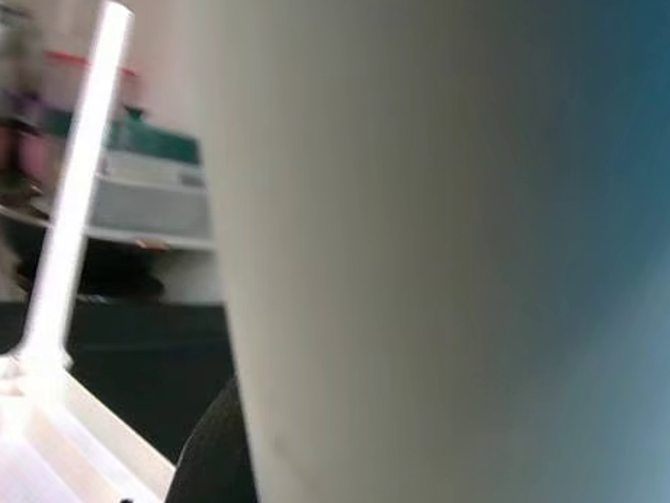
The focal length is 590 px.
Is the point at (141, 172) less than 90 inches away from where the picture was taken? yes
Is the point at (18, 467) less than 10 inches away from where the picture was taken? no
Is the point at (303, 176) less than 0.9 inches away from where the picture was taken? no
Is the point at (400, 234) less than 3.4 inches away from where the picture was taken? yes
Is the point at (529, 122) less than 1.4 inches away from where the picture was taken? no
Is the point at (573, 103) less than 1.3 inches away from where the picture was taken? no
